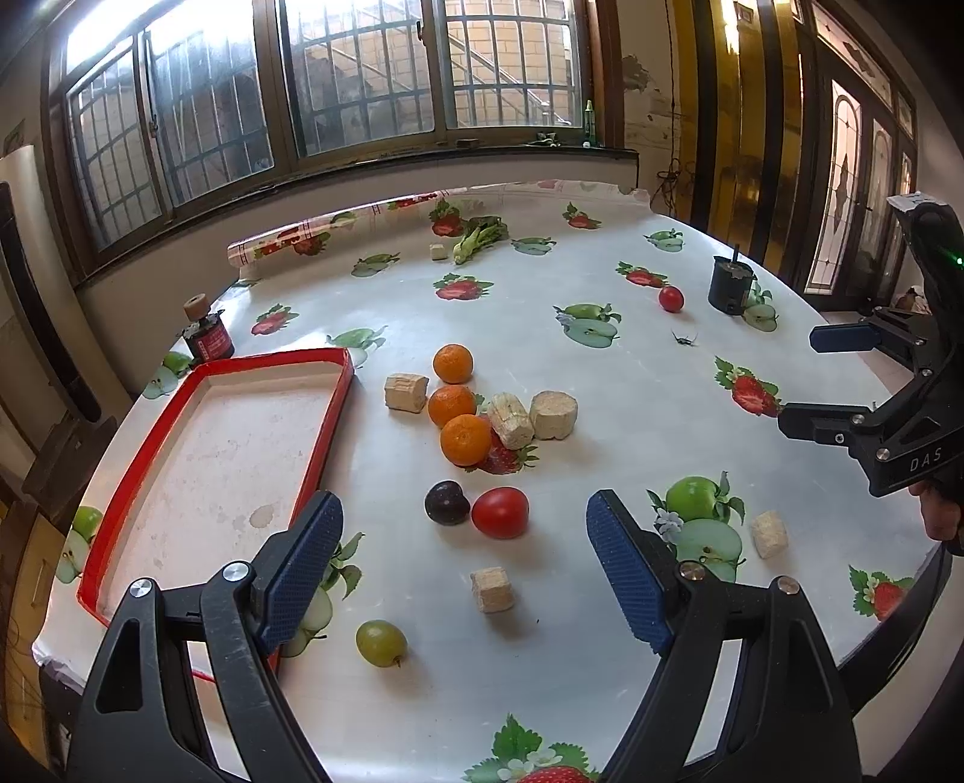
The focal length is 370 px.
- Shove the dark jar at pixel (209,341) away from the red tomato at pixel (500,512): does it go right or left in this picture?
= left
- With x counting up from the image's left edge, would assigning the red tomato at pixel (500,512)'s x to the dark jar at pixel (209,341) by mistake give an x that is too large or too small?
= too large
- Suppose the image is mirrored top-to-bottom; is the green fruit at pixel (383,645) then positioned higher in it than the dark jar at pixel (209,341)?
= yes
